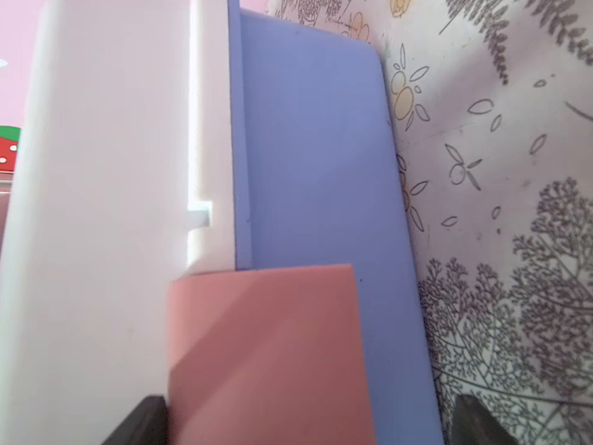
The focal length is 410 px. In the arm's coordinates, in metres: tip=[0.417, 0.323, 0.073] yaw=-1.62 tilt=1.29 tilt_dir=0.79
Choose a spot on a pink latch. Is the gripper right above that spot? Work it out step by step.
Pink latch: at (271, 388)
Going straight down, the gripper lands at: (306, 421)
Error right in the image: about -0.003 m
Error up in the image: about 0.007 m
Image right, in the arm's axes = (cos(yaw), sin(yaw)) = (cos(-1.62), sin(-1.62)) = (-0.049, -0.999)
Image up, in the arm's axes = (-sin(yaw), cos(yaw)) = (0.999, -0.049)
Move = error right * image right + error up * image up = -0.003 * (-0.049, -0.999) + 0.007 * (0.999, -0.049) = (0.007, 0.003) m
New position = tip + move = (0.417, 0.323) + (0.007, 0.003) = (0.424, 0.326) m
Length of the move = sqrt(0.007^2 + 0.003^2) = 0.008 m
Lined up (within 0.02 m)? 0.008 < 0.02, so yes
